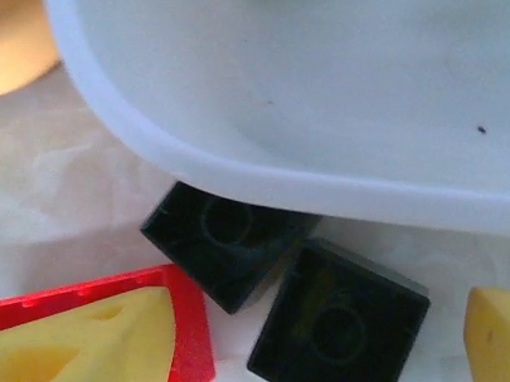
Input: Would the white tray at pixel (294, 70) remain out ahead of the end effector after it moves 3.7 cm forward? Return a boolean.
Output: true
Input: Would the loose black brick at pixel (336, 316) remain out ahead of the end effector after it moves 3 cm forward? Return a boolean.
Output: false
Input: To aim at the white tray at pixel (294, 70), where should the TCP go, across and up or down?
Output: 0.7 cm to the left, 2.5 cm up
